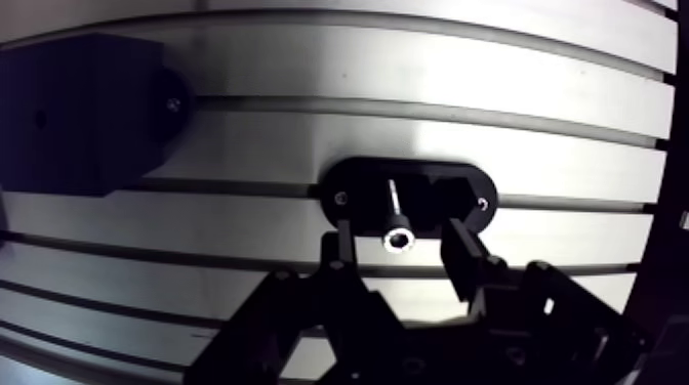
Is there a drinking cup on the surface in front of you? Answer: No, there is no drinking cup in view.
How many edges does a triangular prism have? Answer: Nine edges
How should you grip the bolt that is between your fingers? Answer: Centre your fingers on either side of its head and close them gently so it doesn't tilt or slip.
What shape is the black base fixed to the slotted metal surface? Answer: It is a long oval with straight sides and rounded ends.
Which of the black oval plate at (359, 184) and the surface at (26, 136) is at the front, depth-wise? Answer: The surface at (26, 136)
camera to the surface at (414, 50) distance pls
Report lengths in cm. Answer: 20.4 cm
